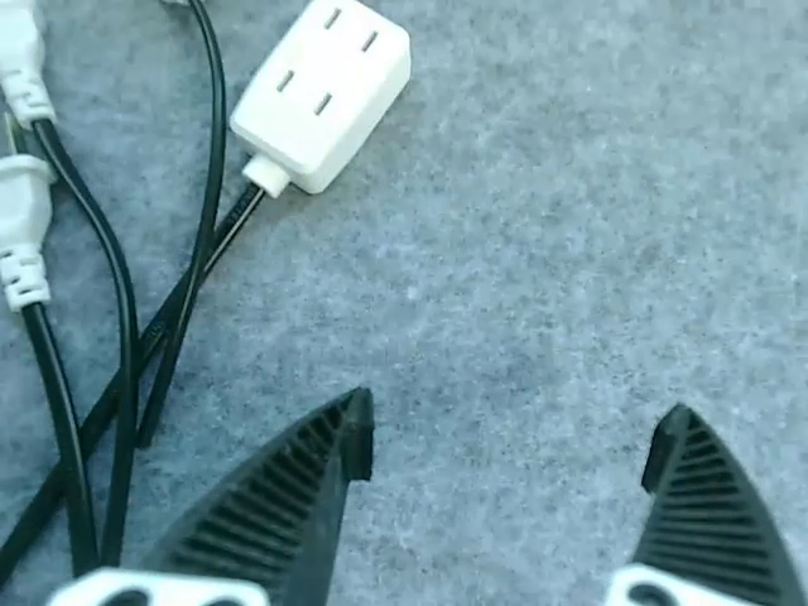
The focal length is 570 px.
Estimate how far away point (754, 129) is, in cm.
17.2
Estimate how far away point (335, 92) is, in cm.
14.7
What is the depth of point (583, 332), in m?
0.155
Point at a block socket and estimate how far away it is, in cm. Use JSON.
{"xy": [322, 95], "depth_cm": 14.7}
